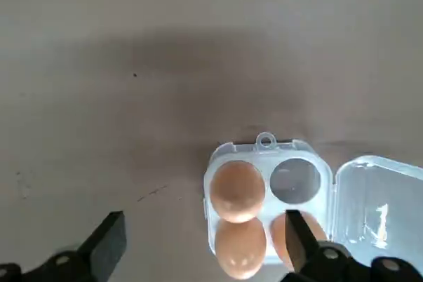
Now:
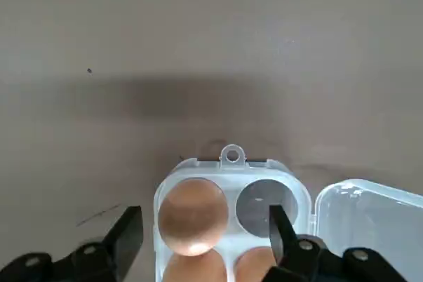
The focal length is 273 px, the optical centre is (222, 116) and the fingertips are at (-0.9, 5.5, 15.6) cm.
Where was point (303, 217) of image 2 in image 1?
[325, 187]
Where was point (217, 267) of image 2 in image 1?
[258, 230]
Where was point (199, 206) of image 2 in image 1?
[240, 183]
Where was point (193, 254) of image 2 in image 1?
[239, 221]
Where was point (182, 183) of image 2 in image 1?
[224, 166]
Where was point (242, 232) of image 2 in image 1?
[275, 200]
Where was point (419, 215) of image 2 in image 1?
out of view
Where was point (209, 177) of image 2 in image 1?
[246, 160]
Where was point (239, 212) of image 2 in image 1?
[272, 184]
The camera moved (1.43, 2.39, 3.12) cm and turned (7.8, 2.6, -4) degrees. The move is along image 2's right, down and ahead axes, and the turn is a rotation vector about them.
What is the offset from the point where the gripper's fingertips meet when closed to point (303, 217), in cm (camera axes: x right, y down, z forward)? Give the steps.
In image 1: (325, 187)
Lens distortion: small
Without the rotation = (325, 187) rotated by (-7.8, -2.6, 4) degrees = (309, 234)
Disparity in y = 234 - 217 = 17 px
Pixels from centre = 234 - 116 = 118 px
Depth = (focal length * move down - pixels from centre * move ahead) / disparity = (273 * 2.39 - 118 * 3.12) / 17 = (652.47 - 368.16) / 17 = 284.31 / 17 = 16.7 cm
Right of the camera = (x - centre x) * depth / focal length = (303 - 222) * 16.7 / 273 = 5.0 cm
Down from the camera = (y - centre y) * depth / focal length = (217 - 116) * 16.7 / 273 = 6.2 cm
Offset = (right, down, depth) - fingertips = (5.0, 6.2, 16.7) - (-0.9, 5.5, 15.6) = (5.9, 0.7, 1.1) cm
Would closing now pinch that exact spot? no
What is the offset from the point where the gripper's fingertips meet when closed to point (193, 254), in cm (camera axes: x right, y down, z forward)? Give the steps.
In image 1: (239, 221)
Lens distortion: small
Without the rotation = (239, 221) rotated by (-7.8, -2.6, 4) degrees = (218, 267)
Disparity in x = 218 - 193 = 25 px
Pixels from centre = 218 - 222 = -4 px
Depth = (focal length * move right - pixels from centre * move ahead) / disparity = (273 * 1.43 - (-4) * 3.12) / 25 = (390.39 - (-12.48)) / 25 = 402.87 / 25 = 16.1 cm
Right of the camera = (x - centre x) * depth / focal length = (193 - 222) * 16.1 / 273 = -1.7 cm
Down from the camera = (y - centre y) * depth / focal length = (254 - 116) * 16.1 / 273 = 8.1 cm
Offset = (right, down, depth) - fingertips = (-1.7, 8.1, 16.1) - (-0.9, 5.5, 15.6) = (-0.8, 2.6, 0.5) cm
Would closing now pinch that exact spot? no
